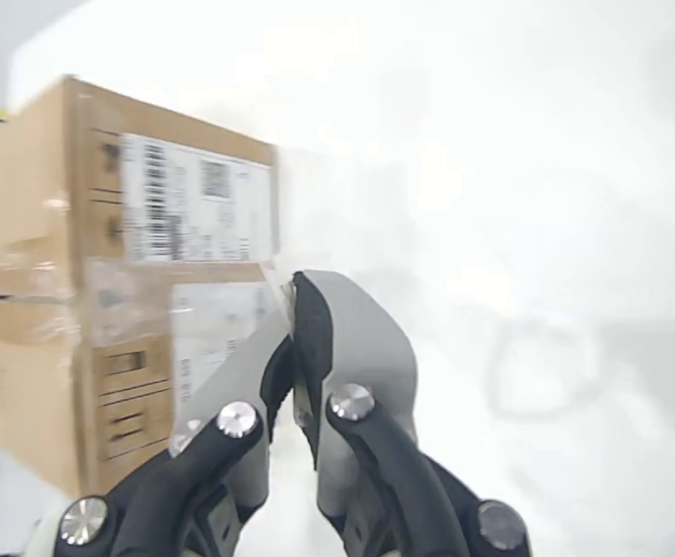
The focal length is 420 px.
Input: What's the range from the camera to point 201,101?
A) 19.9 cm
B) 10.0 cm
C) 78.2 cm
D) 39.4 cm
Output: D)
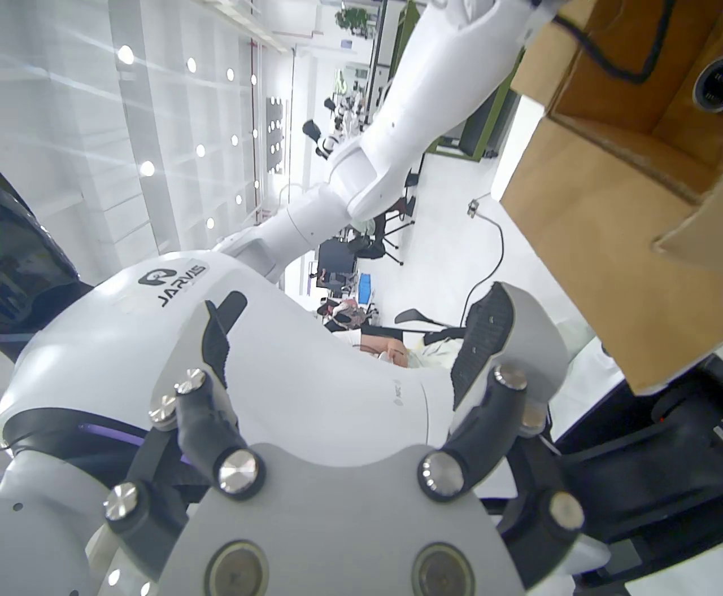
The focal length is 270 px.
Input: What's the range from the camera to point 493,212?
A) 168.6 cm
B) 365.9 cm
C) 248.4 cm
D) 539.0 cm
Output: A)
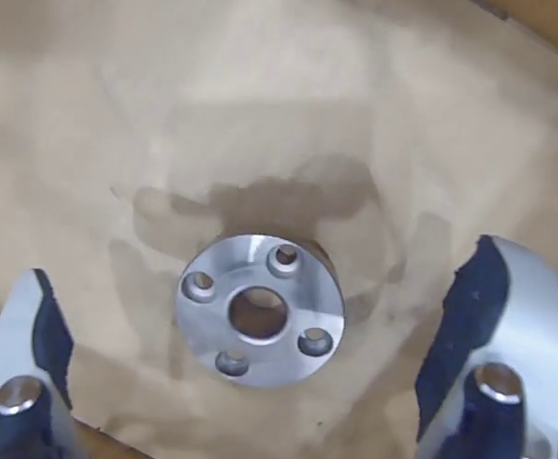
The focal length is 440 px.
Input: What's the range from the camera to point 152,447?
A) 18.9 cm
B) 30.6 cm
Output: A)
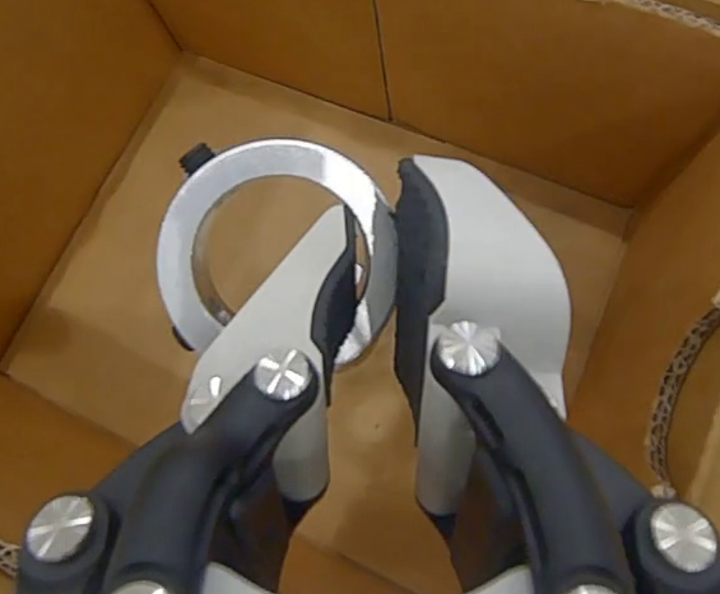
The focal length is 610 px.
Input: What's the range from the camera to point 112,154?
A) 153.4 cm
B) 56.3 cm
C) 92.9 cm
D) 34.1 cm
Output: D)
